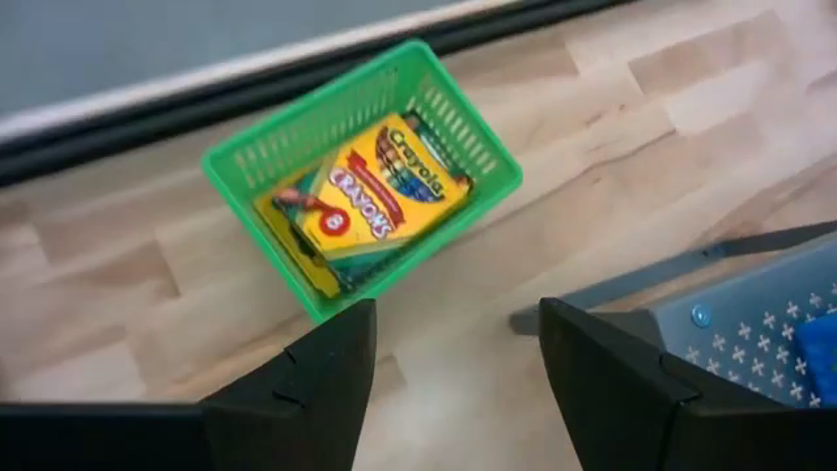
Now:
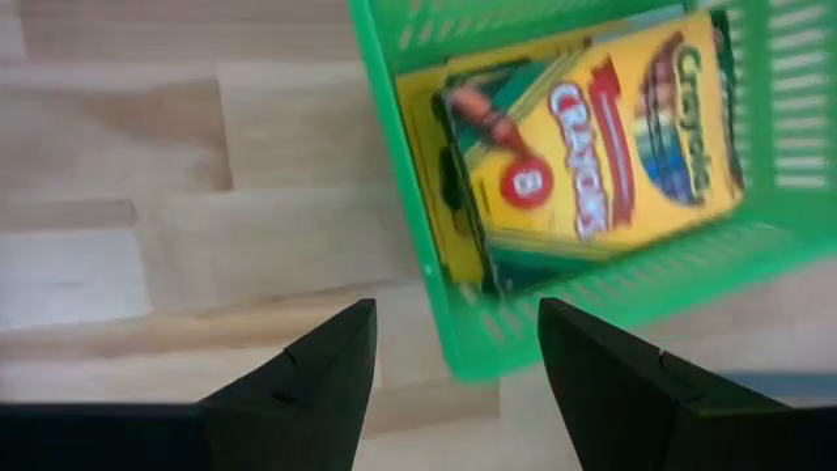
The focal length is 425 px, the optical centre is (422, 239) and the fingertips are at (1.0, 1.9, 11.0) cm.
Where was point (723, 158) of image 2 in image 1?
[444, 172]
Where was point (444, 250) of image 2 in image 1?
[315, 282]
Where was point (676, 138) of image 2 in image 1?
[410, 172]
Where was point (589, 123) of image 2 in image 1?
[356, 182]
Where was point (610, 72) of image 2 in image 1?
[356, 155]
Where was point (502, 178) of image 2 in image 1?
[320, 224]
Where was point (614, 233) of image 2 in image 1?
[397, 230]
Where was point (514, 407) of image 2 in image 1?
[422, 367]
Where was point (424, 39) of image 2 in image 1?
[262, 178]
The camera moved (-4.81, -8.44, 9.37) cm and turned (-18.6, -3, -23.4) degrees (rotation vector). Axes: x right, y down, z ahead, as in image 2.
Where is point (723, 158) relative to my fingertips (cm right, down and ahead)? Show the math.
In image 1: (444, 172)
Lens distortion: small
Without the rotation = (444, 172) rotated by (18.6, 3, 23.4) degrees = (527, 42)
Parallax in x = 527 - 723 = -196 px
Pixels from centre = 527 - 422 = 105 px
Depth = (focal length * move right - pixels from centre * move ahead) / parallax = (425 * (-4.81) - 105 * 9.37) / (-196) = (-2044.25 - 983.85) / (-196) = -3028.1 / (-196) = 15.4 cm
Right of the camera ~ 11.1 cm
Down from the camera ~ -3.0 cm
From the fingertips = (right, down, depth) - fingertips = (11.1, -3.0, 15.4) - (1.0, 1.9, 11.0) = (10.1, -4.9, 4.4) cm
Would the fingertips close on that exact spot? no
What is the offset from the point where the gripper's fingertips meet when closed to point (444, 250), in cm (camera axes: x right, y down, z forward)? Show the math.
In image 1: (315, 282)
Lens distortion: small
Without the rotation = (315, 282) rotated by (18.6, 3, 23.4) degrees = (355, 103)
Parallax in y = 103 - 250 = -147 px
Pixels from centre = 103 - 239 = -136 px
Depth = (focal length * move down - pixels from centre * move ahead) / parallax = (425 * (-8.44) - (-136) * 9.37) / (-147) = (-3587 - (-1274.32)) / (-147) = -2312.68 / (-147) = 15.7 cm
Right of the camera = (x - centre x) * depth / focal length = (444 - 422) * 15.7 / 425 = 0.8 cm
Down from the camera = (y - centre y) * depth / focal length = (250 - 239) * 15.7 / 425 = 0.4 cm
From the fingertips = (right, down, depth) - fingertips = (0.8, 0.4, 15.7) - (1.0, 1.9, 11.0) = (-0.2, -1.5, 4.7) cm
Would the fingertips close on that exact spot? no
